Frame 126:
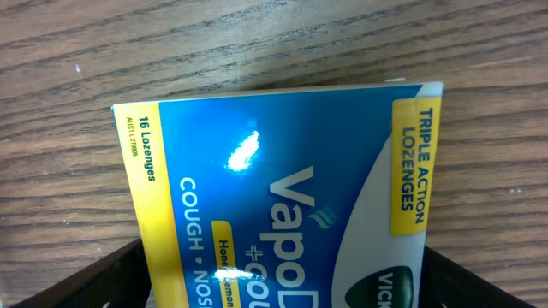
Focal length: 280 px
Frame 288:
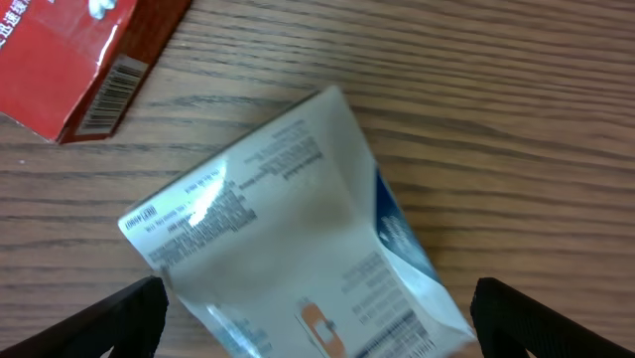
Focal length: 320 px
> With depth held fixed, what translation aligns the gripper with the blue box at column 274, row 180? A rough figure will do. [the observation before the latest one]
Roughly 0 centimeters right and 4 centimeters up.
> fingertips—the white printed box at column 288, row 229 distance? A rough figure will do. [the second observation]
Around 2 centimeters to the white printed box at column 288, row 229.
